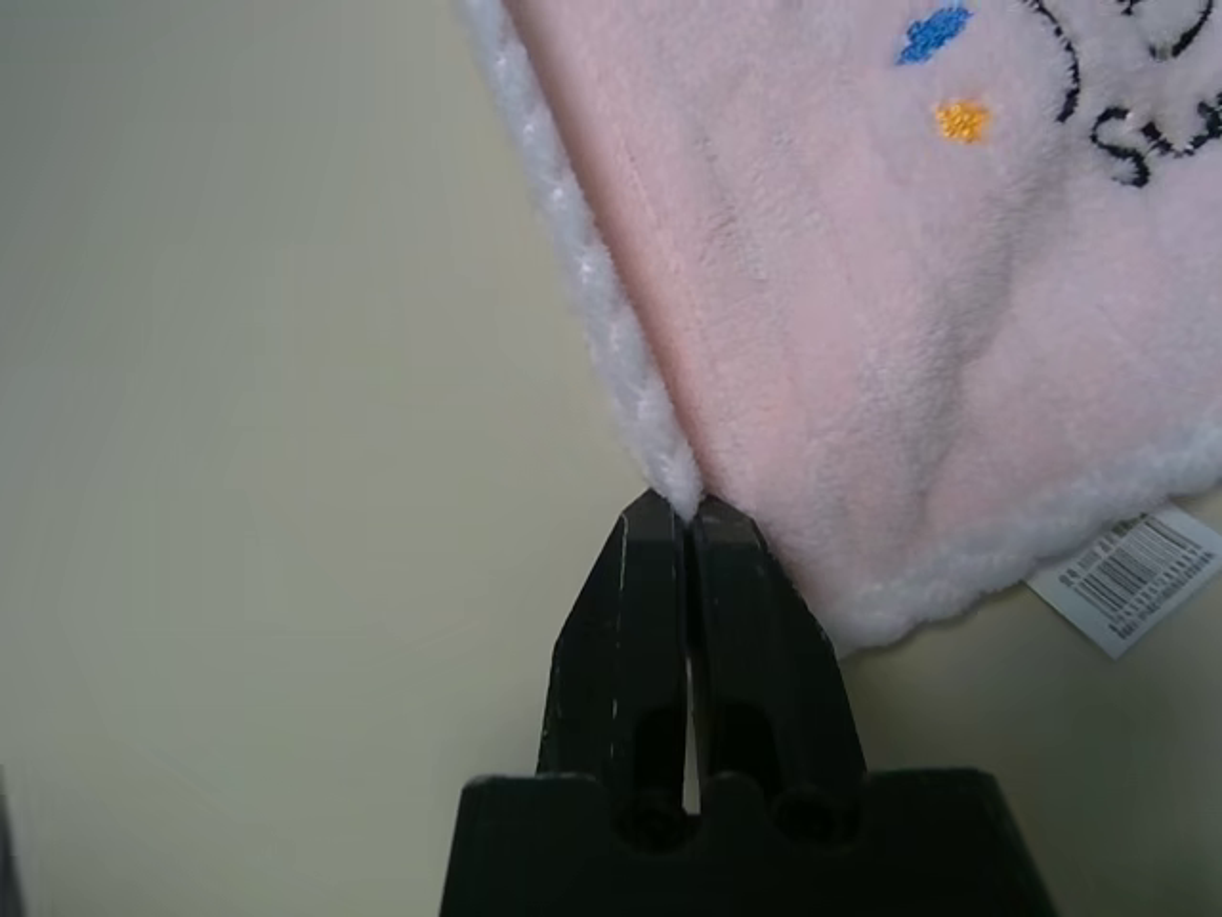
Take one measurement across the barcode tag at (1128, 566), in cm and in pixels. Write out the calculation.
Actual size ~ 1.5 cm
Endpoints: (1102, 534), (1169, 614)
Size in the image = sqrt((1169 - 1102)**2 + (614 - 534)**2) = 104 px
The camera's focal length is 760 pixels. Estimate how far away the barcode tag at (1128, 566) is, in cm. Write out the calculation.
Distance = focal length * actual size / size in the image = 760 * 1.5 / 104 = 11.0 cm
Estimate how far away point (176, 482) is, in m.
0.138
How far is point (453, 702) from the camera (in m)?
0.128
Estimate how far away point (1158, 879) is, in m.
0.110
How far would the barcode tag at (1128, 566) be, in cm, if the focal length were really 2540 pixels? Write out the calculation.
Distance = focal length * actual size / size in the image = 2540 * 1.5 / 104 = 36.6 cm
